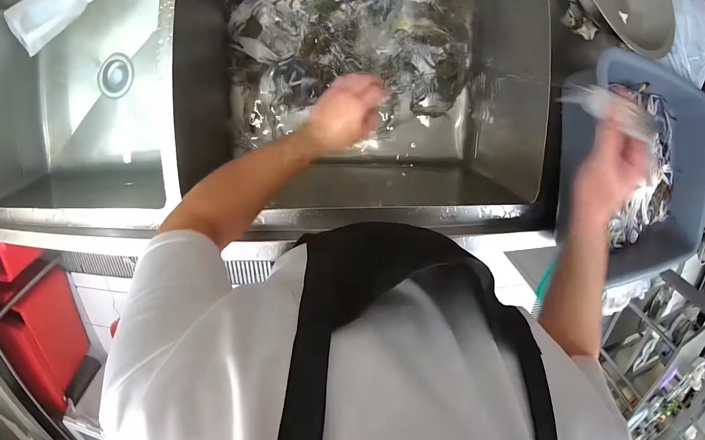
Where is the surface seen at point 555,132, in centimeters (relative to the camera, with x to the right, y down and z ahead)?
(35.1, -14.4, 47.6)

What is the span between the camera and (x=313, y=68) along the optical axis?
2.213ft

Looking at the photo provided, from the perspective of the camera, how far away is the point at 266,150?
0.419 metres

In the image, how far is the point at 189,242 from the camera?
0.305 metres

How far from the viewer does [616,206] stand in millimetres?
273

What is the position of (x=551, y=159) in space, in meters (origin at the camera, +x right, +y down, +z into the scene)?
(0.346, -0.099, 0.494)

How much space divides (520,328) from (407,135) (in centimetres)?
61.3

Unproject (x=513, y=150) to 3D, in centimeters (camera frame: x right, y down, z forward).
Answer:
(33.3, -13.9, 61.5)

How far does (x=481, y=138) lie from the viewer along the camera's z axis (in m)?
0.736

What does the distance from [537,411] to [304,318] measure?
178 mm

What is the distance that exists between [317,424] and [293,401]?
0.79 inches

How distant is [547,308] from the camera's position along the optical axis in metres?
0.368

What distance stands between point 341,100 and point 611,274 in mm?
630

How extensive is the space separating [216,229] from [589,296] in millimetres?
463

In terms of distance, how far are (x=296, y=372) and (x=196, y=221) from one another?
0.816 ft

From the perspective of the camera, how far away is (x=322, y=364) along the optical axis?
18.9 cm

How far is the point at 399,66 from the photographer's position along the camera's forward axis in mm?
679

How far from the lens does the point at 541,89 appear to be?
19.21 inches
